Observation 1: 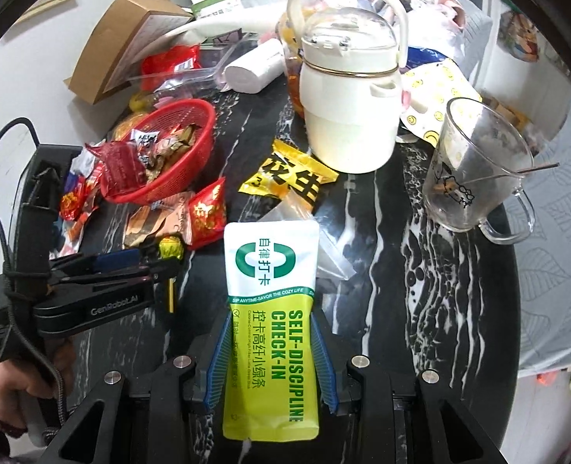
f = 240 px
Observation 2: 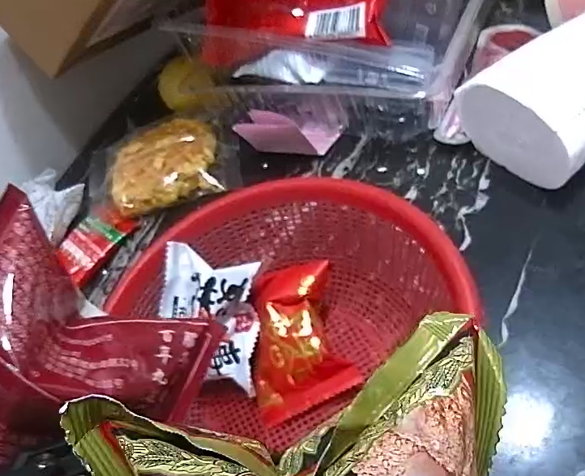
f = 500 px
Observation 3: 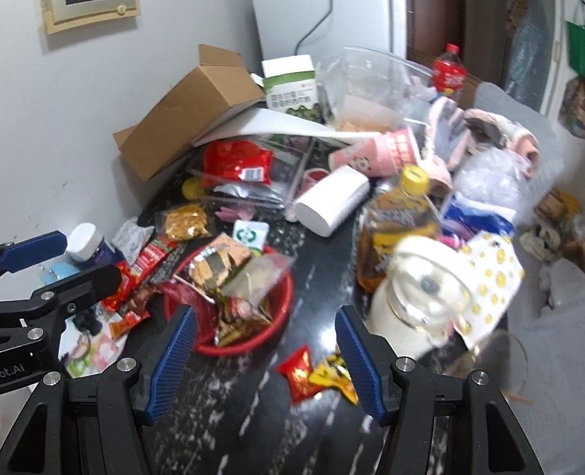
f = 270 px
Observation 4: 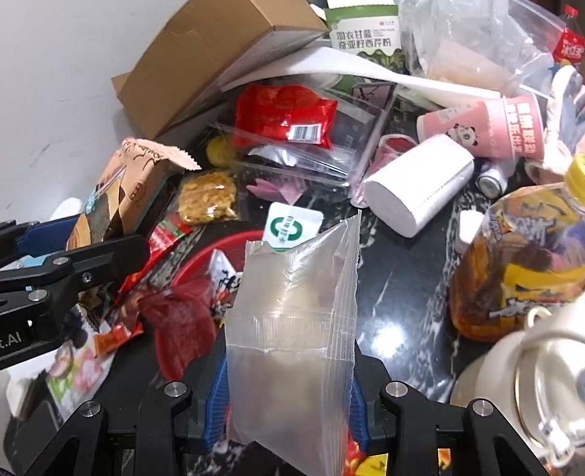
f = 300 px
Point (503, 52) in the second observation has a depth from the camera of 35.4 cm.
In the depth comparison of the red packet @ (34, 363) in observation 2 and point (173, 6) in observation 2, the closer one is the red packet @ (34, 363) in observation 2.
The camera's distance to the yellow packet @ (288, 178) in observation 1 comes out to 22.0 cm.
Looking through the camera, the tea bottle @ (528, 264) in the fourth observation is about 13.7 cm away.
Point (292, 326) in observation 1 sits 11.2 cm from the camera.
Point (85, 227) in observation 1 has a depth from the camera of 29.7 cm.
